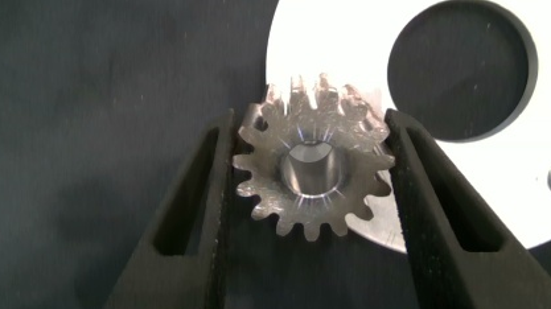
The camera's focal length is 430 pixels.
the spot at (465, 81) distance from viewpoint: 15 centimeters
the spot at (549, 176) camera range: 15 centimeters
the spot at (319, 201) camera depth: 11 centimeters
sensor-to-spot at (547, 297) distance: 7 centimeters
range delta the spot at (172, 155) minus the spot at (411, 9): 3 centimeters
Euclidean the spot at (549, 176)–the spot at (465, 81): 4 centimeters
estimated 3D distance, the spot at (172, 155) to the spot at (411, 9): 10 centimeters
the spot at (547, 297) to the spot at (122, 167) dist: 15 centimeters
